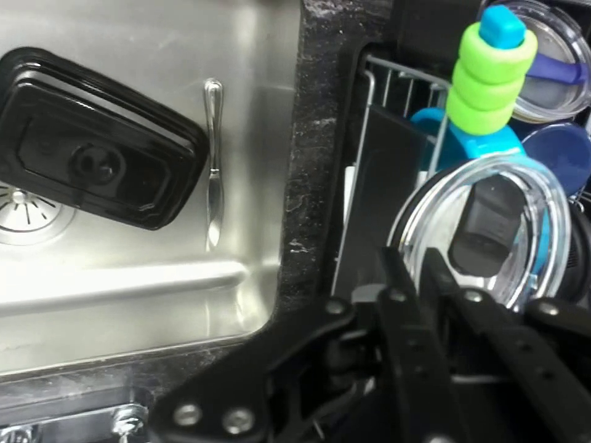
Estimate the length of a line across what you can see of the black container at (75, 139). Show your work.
Actual size ≈ 14.3 cm
Edge pixels: (61, 202), (114, 80)
Size in the image = sqrt((114 - 61)^2 + (202 - 80)^2) = 133 px
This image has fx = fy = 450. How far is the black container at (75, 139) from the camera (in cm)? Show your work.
Distance from the camera = focal length * actual size / size in the image = 450 * 14.3 / 133 = 48.4 cm
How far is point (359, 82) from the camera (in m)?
0.389
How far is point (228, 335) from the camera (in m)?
0.548
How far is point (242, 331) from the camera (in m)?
0.549
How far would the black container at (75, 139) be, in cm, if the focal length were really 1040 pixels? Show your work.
Distance from the camera = focal length * actual size / size in the image = 1040 * 14.3 / 133 = 111.8 cm
